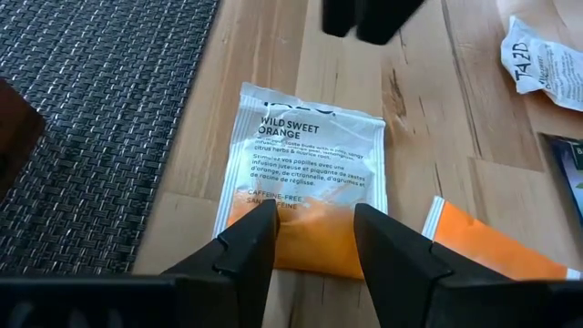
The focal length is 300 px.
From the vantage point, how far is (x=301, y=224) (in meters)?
0.109

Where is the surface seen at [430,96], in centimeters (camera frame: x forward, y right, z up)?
(15.6, 7.2, 3.7)

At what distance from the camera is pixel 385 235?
80mm

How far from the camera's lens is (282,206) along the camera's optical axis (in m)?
0.111

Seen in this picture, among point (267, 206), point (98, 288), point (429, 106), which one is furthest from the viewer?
point (429, 106)

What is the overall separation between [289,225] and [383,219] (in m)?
0.035

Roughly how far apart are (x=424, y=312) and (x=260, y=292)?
0.135ft

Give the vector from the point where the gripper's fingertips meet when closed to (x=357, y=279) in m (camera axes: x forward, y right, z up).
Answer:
(0.003, 0.014, -0.024)

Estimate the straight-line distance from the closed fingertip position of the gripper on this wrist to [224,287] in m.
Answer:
0.063

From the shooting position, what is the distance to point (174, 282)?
0.035 m

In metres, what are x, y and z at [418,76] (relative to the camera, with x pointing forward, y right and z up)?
(0.159, 0.068, 0.049)

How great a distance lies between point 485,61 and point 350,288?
0.500 ft

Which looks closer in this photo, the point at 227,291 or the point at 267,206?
the point at 227,291

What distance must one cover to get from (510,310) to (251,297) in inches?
2.04

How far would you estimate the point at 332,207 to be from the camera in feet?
0.373

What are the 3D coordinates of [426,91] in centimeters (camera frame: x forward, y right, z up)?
(15.7, 7.1, 4.0)

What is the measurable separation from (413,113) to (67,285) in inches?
5.95

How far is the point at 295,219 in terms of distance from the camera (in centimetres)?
10.9

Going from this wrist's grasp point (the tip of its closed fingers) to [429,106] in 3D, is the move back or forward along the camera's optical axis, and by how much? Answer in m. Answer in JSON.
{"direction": "forward", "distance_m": 0.044}

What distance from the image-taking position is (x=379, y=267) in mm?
84

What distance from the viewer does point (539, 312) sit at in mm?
37

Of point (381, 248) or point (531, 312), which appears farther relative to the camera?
point (381, 248)

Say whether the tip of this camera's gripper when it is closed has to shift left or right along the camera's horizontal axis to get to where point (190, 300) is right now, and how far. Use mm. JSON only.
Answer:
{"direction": "left", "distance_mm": 23}

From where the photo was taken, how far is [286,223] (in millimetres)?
108

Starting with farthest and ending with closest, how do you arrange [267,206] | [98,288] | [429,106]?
1. [429,106]
2. [267,206]
3. [98,288]

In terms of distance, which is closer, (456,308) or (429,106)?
(456,308)

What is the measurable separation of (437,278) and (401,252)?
1.3 cm
